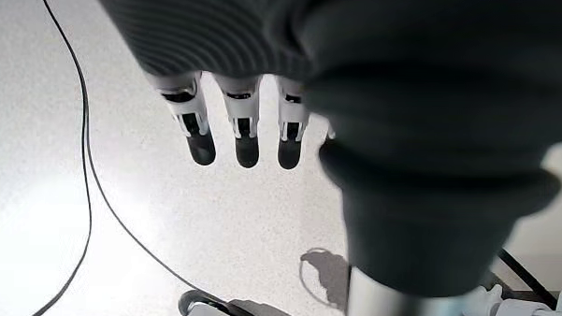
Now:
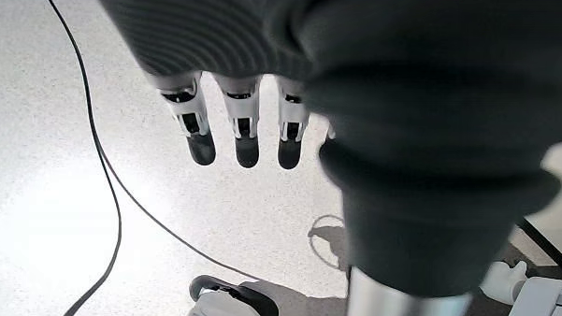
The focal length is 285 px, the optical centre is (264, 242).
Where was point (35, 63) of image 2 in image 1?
[40, 85]
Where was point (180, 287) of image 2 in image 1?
[168, 302]
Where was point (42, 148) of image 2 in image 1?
[41, 164]
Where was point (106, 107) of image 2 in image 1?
[106, 128]
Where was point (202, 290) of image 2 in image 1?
[192, 303]
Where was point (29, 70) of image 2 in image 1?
[34, 92]
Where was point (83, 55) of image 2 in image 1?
[88, 81]
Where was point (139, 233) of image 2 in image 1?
[131, 248]
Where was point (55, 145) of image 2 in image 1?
[54, 162]
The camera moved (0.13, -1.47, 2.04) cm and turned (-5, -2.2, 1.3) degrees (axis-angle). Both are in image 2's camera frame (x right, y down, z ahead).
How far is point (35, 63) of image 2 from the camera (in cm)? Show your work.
Same point in image 1: (40, 85)
Lens distortion: small
Corrected for the turn = (40, 85) rotated by (5, 2.2, -1.3) degrees = (42, 62)
Shift in x = 42 - 35 = 7 px, too small to triangulate
Depth: about 56.7 cm
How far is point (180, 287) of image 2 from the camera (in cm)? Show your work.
Same point in image 1: (168, 302)
Lens distortion: small
Corrected for the turn = (168, 302) rotated by (5, 2.2, -1.3) degrees = (182, 278)
Shift in y = 278 - 287 = -9 px, too small to triangulate
Depth: about 60.0 cm
